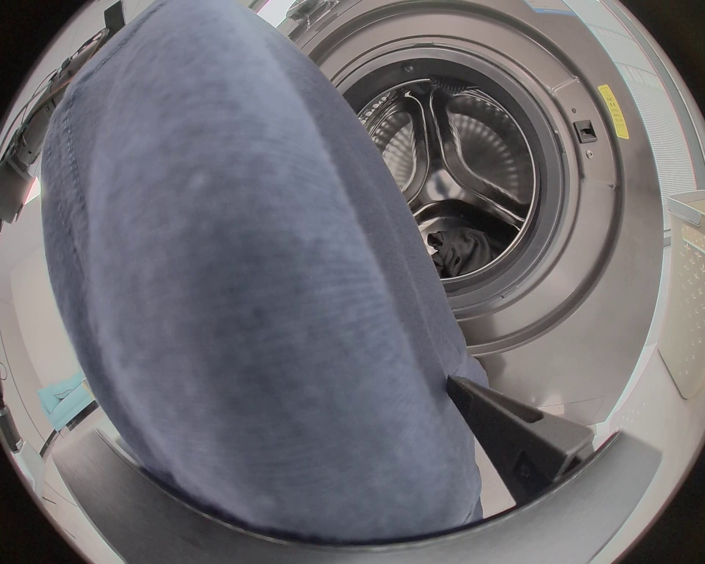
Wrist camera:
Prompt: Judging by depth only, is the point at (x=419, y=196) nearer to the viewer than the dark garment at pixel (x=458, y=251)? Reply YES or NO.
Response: NO

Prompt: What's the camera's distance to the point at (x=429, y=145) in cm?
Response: 36.9 centimetres

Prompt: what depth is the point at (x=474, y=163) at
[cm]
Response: 34.5 centimetres

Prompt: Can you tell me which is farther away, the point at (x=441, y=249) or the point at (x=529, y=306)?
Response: The point at (x=441, y=249)

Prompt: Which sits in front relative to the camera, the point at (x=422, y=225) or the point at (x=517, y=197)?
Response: The point at (x=517, y=197)

